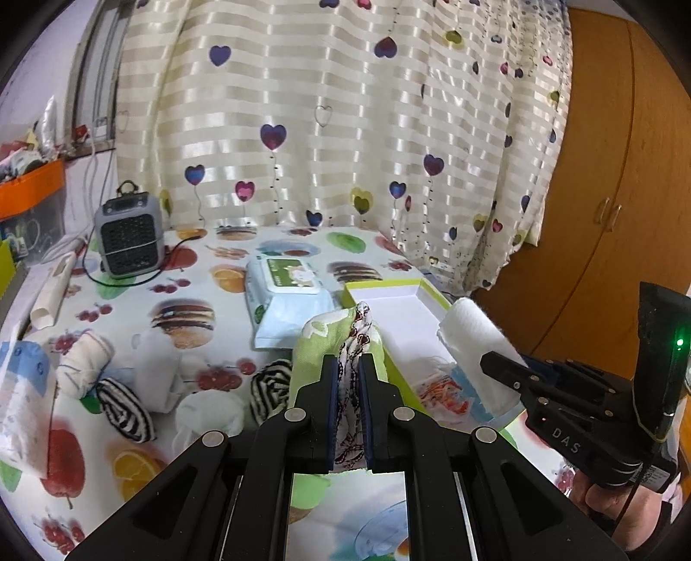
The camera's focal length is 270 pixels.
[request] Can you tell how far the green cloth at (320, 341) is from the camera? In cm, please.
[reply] 13.9 centimeters
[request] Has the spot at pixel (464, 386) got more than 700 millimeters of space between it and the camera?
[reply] No
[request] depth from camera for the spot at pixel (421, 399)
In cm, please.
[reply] 26.7 centimeters
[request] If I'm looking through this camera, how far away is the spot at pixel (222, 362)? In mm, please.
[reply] 271 millimeters
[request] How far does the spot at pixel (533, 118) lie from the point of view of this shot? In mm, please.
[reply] 573 millimeters
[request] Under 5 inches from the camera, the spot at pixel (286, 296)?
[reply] No
